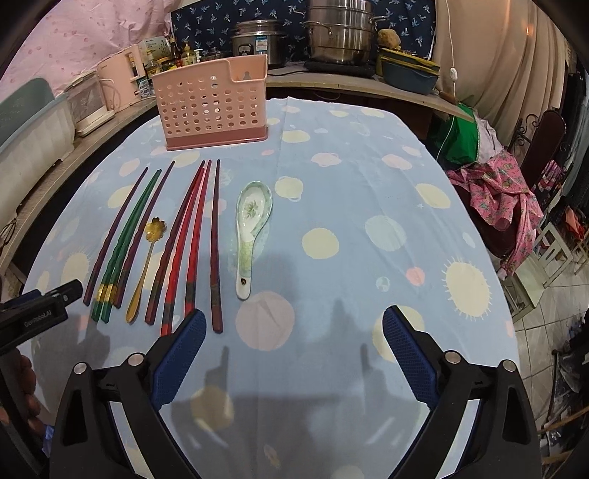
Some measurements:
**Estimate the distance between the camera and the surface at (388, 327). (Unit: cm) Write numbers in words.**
Ten centimetres.

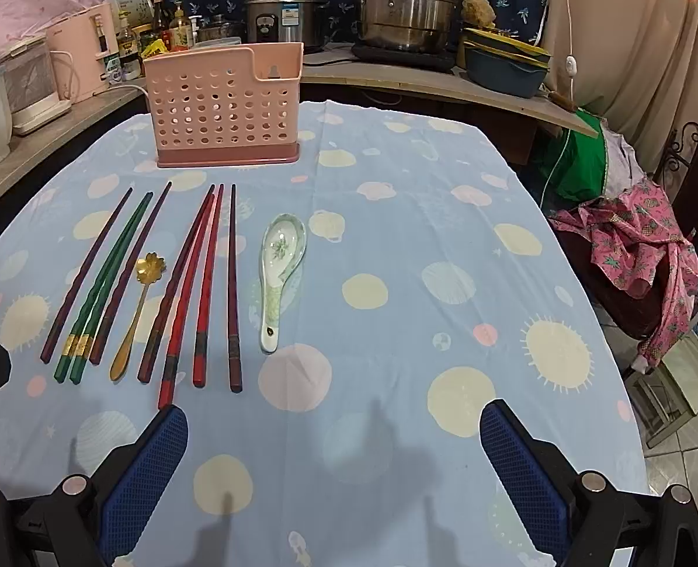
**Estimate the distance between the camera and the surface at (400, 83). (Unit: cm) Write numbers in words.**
Seventy centimetres.

